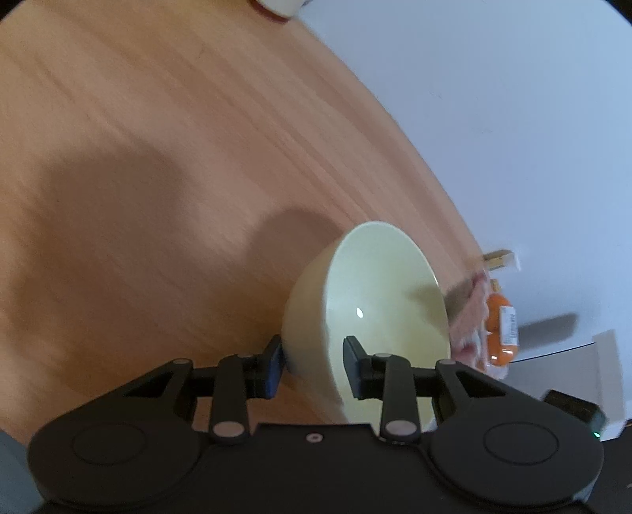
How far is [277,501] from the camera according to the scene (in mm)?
38

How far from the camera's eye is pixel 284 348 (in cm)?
12.7

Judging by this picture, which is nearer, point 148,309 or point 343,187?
point 148,309

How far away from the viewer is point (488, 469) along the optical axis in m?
0.039

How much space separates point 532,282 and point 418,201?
1.375 ft

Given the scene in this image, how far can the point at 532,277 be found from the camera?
524 millimetres

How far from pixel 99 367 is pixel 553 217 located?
61.6 cm

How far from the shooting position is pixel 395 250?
0.171 m

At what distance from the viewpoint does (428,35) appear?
26.6 cm

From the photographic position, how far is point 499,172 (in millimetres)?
386

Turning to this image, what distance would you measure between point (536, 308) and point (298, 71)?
2.412 ft

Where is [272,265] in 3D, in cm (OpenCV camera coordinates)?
(-2.7, -0.1, 17.3)

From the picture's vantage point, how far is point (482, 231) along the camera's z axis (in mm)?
485

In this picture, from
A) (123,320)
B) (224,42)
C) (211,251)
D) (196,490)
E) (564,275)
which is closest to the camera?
(196,490)

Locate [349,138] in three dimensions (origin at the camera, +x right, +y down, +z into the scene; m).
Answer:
(0.032, -0.130, 0.275)

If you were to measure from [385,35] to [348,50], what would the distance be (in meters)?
0.056

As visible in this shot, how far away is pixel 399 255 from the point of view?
0.173m

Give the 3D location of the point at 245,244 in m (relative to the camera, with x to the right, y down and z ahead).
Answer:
(-0.041, -0.013, 0.164)

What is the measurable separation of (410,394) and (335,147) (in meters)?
0.231

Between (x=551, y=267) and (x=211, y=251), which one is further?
(x=551, y=267)

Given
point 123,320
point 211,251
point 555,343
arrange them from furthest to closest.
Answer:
point 555,343 > point 211,251 > point 123,320

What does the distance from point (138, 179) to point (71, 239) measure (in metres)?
0.047

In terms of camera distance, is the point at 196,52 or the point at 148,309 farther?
the point at 196,52
